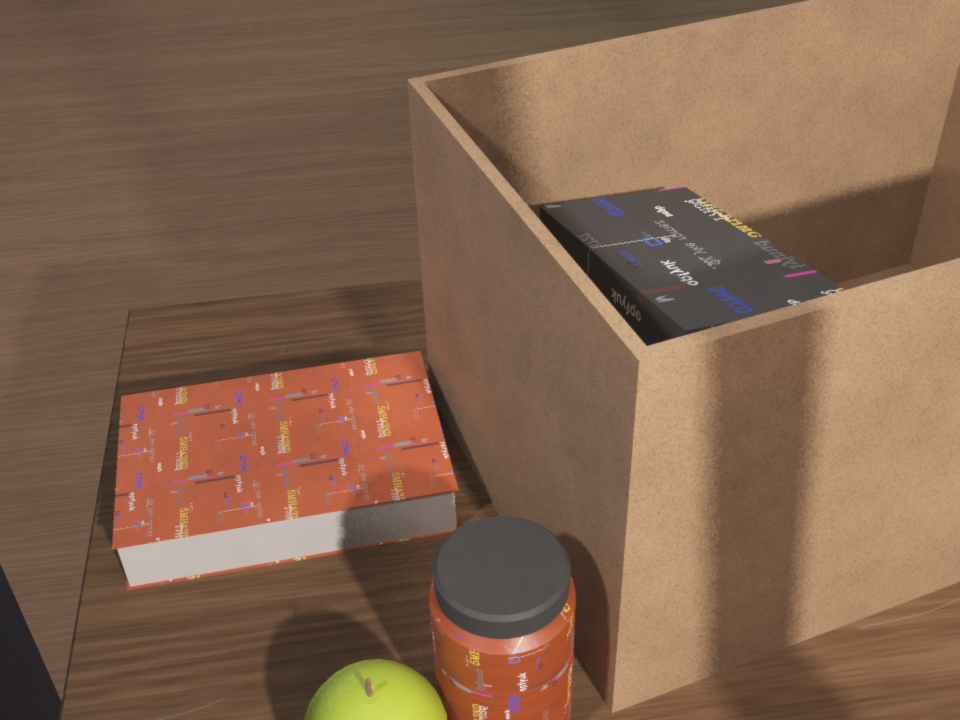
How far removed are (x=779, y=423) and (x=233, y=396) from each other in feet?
1.161

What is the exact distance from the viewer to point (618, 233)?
2.003ft

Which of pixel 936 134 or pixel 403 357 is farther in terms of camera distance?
pixel 936 134

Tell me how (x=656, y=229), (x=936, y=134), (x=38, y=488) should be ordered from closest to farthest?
1. (x=656, y=229)
2. (x=936, y=134)
3. (x=38, y=488)

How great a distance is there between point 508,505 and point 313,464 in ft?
0.371

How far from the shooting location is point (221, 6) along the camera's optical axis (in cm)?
289.9

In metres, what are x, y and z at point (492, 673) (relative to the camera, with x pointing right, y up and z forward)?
(0.005, -0.133, 0.479)

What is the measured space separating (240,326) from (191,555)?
0.753ft

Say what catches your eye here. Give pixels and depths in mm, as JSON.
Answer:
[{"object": "book", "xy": [279, 469], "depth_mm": 637}]

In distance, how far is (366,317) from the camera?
2.640ft

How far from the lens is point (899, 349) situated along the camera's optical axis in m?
0.465

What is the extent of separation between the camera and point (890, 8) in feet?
2.251

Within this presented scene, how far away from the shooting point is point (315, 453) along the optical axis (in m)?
0.646

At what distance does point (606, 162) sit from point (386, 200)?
148.3 cm

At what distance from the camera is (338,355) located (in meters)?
0.772

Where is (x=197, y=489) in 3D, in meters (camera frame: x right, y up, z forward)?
(-0.157, -0.072, 0.627)

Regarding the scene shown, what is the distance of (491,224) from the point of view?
0.529 metres

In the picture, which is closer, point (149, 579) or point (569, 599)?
point (569, 599)
